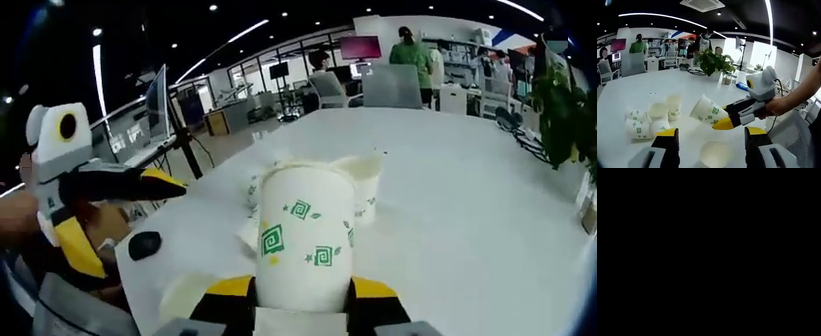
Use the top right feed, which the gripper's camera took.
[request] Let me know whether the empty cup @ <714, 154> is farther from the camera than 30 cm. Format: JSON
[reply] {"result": false}
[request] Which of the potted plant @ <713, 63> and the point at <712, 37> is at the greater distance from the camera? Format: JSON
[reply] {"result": "point at <712, 37>"}
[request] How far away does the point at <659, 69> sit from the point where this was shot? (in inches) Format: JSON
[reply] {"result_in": 104.7}
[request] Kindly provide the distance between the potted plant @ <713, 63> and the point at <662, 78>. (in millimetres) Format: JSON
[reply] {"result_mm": 500}
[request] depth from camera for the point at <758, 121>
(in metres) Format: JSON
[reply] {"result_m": 0.353}
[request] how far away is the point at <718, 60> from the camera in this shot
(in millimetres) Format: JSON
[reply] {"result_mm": 745}
